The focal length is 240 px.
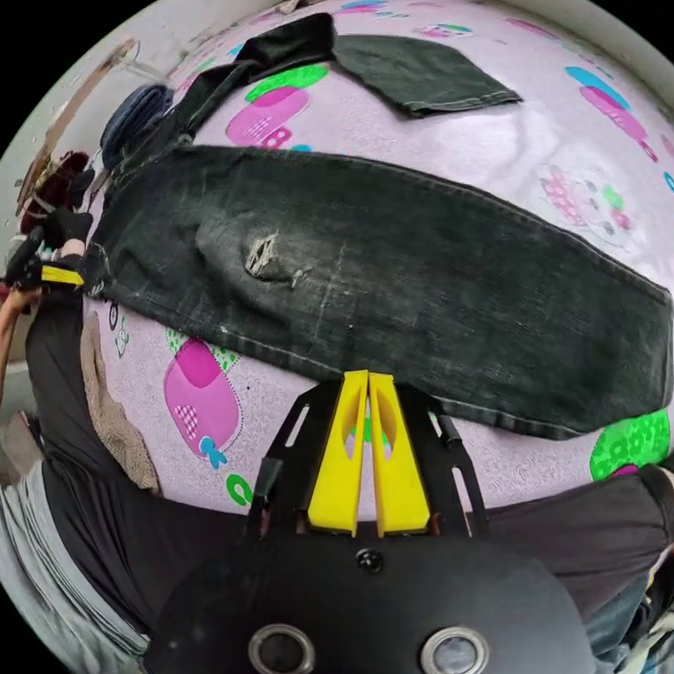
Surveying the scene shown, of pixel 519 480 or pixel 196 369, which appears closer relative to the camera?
pixel 519 480

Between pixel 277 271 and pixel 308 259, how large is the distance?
0.051m

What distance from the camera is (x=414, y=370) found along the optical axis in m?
0.299

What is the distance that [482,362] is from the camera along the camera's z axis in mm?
273

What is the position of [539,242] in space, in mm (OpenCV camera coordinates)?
(274, -146, 257)

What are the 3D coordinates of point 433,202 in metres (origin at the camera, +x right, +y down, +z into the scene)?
(0.128, -0.196, 0.306)

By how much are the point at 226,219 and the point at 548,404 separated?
0.591 meters

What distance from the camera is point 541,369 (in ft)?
0.809

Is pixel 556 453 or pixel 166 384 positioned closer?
pixel 556 453

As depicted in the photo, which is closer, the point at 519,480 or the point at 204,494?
the point at 519,480

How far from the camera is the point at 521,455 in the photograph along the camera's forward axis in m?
0.250

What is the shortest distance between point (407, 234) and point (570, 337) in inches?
10.62

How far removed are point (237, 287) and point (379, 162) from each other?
29.5cm

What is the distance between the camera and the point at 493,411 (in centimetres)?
26.3

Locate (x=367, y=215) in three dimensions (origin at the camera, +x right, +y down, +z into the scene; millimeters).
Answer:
(39, -175, 332)

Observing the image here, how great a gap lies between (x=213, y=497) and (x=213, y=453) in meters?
0.108

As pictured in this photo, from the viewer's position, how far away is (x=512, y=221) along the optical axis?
0.270m

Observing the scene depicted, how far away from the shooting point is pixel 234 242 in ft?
1.279

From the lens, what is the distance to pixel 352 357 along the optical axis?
12.83 inches

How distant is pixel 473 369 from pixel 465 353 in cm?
2.3

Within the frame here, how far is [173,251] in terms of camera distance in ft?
1.465
